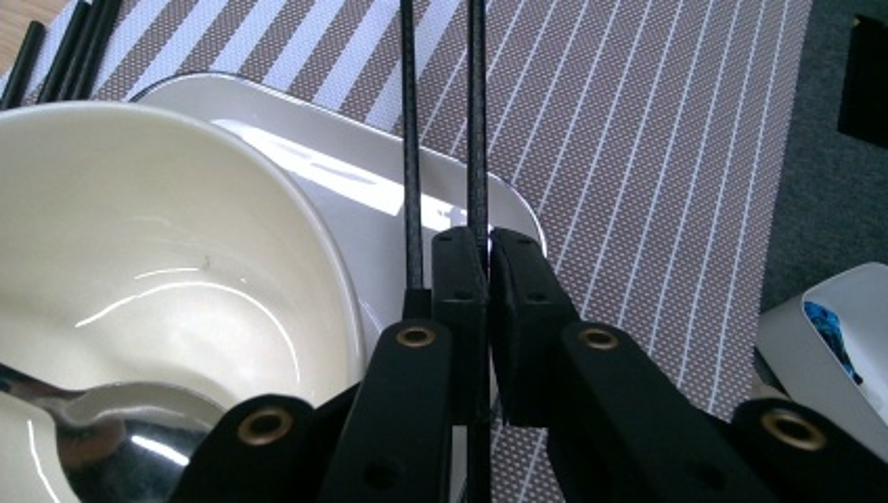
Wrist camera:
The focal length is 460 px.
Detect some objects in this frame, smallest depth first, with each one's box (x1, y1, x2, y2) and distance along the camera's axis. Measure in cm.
metal spoon: [0, 363, 224, 501]; 11.0 cm
white bowl: [0, 103, 364, 501]; 12.8 cm
white tray: [134, 73, 545, 354]; 16.7 cm
white trash bin: [756, 262, 888, 461]; 70.2 cm

